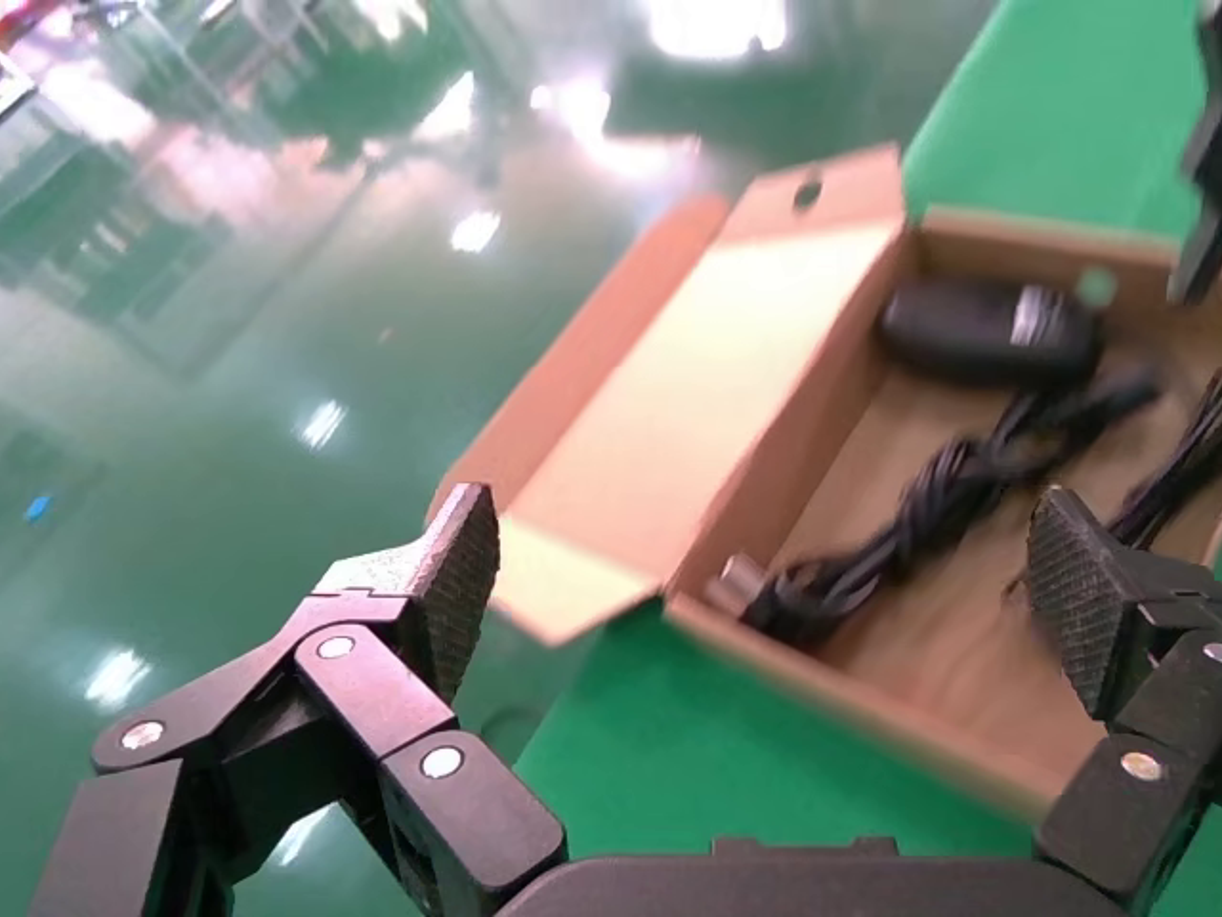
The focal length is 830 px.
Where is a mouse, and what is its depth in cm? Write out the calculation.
Location: (988, 327)
Edge pixels: (876, 327), (1103, 342)
Span in pixels = √((1103 − 876)² + (342 − 327)²) = 227 px
Real span ≈ 10.3 cm
Distance = focal length × real span ÷ span in pixels = 830 × 10.3 ÷ 227 = 37.7 cm
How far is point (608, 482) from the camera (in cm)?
43.7
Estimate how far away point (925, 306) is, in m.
0.407
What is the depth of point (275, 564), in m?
1.552
